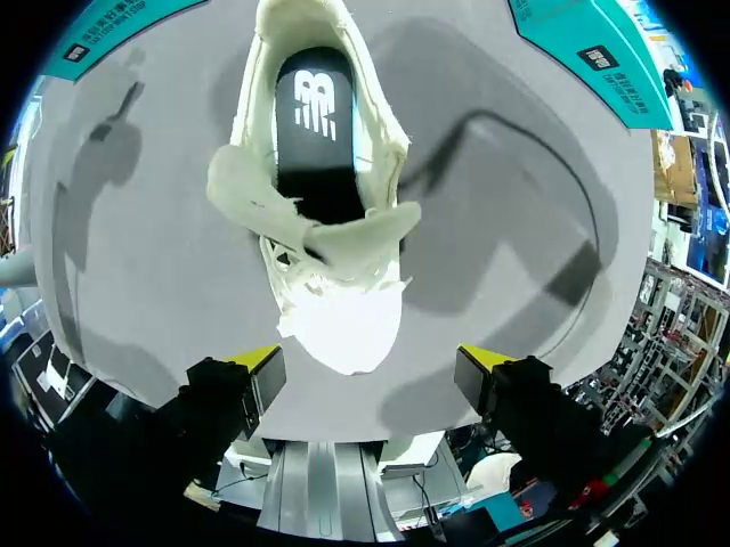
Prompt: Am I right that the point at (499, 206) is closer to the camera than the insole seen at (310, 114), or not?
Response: No.

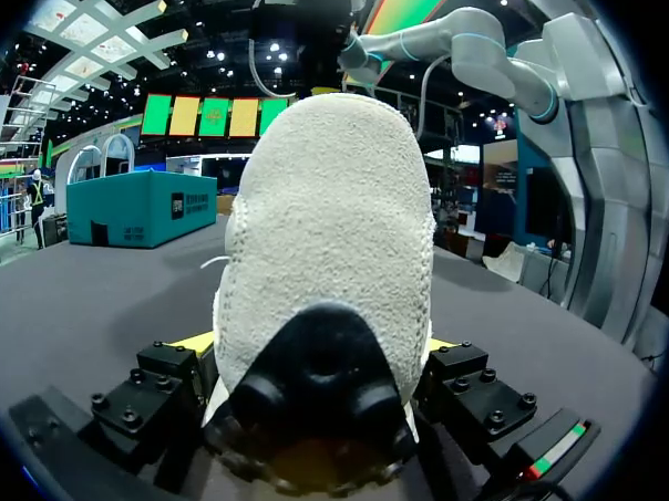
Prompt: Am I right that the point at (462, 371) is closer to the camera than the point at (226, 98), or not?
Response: Yes.

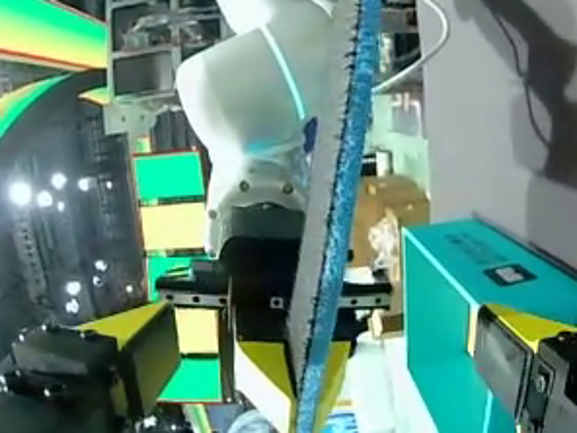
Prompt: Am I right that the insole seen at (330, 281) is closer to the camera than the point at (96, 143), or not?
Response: Yes.

